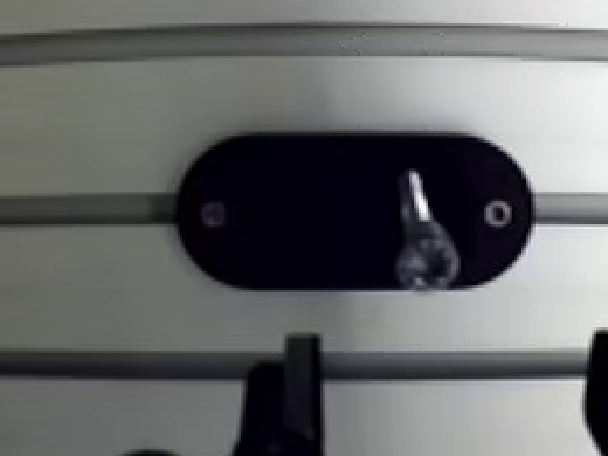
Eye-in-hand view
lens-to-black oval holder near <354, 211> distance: 254 millimeters.
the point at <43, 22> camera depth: 259 millimeters.
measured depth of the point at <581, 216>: 272 millimeters.
